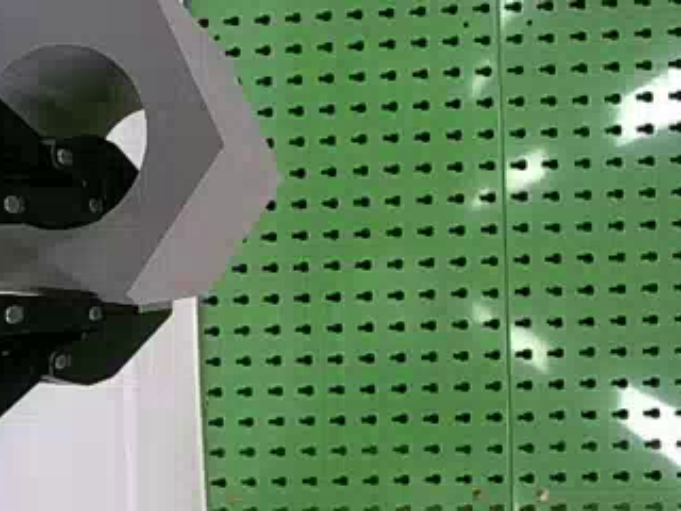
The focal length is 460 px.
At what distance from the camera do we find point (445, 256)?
2.345 feet

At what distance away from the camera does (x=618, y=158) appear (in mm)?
698

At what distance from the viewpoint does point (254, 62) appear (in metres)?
0.740

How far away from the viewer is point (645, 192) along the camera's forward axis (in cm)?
70.0

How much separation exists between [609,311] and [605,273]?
6.0cm

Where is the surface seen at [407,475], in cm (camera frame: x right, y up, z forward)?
(10.6, -34.8, 71.7)

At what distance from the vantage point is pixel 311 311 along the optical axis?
730 mm

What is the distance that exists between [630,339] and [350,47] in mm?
637

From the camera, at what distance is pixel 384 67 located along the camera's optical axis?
2.376 feet

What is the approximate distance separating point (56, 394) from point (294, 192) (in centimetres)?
41.7

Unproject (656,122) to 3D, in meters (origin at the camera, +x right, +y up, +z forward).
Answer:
(0.490, 0.207, 0.692)

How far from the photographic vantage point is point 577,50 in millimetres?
701

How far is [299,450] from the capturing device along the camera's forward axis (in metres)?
0.727

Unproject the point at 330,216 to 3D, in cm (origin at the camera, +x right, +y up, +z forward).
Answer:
(-1.5, 6.2, 72.9)

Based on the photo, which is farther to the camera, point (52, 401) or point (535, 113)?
point (535, 113)

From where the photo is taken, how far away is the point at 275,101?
737mm

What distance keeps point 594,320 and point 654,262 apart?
0.420 feet

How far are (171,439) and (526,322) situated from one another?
1.814 ft

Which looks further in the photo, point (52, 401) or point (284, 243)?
point (284, 243)

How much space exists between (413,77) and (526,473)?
25.43 inches
